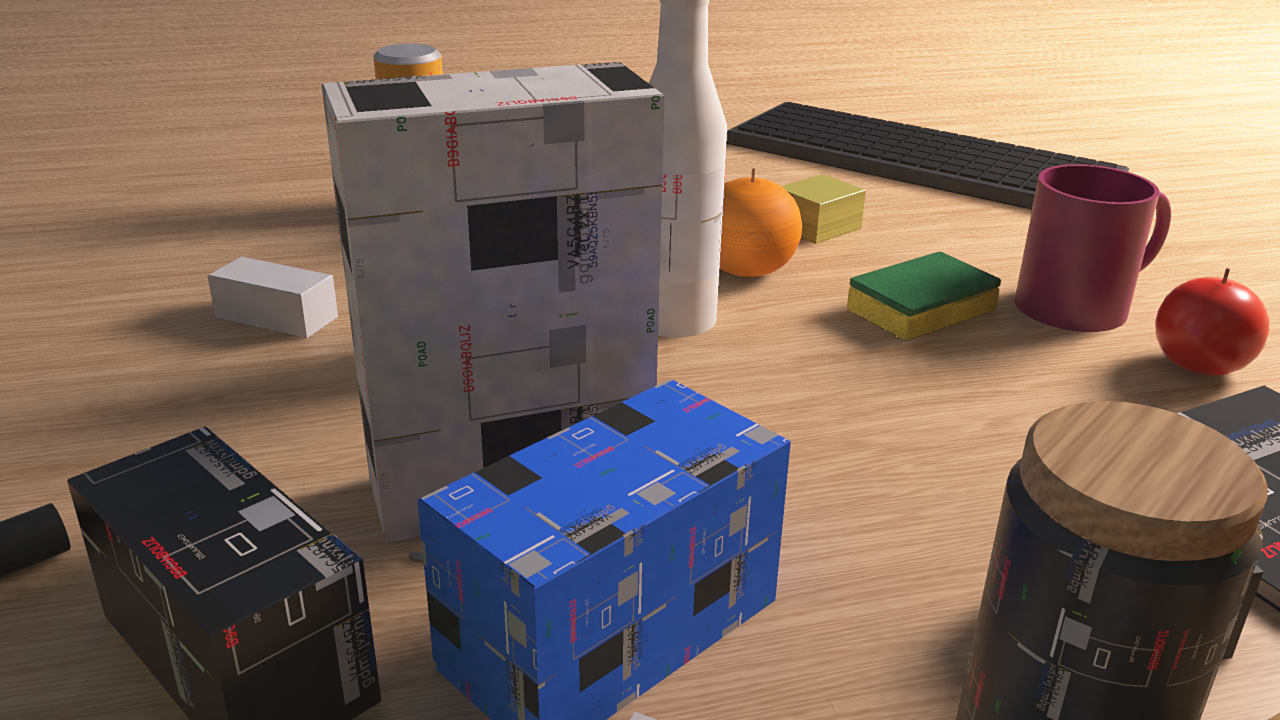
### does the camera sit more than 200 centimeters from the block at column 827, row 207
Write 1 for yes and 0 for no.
0

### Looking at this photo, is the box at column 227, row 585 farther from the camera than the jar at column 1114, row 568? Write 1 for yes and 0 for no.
1

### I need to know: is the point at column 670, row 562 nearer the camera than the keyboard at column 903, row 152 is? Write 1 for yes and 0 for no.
1

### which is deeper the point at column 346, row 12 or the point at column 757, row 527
the point at column 346, row 12

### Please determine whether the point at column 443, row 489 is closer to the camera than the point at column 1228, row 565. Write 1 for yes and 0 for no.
0

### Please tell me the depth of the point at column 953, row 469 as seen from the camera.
62.6 centimeters

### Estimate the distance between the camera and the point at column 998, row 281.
78.8 centimeters

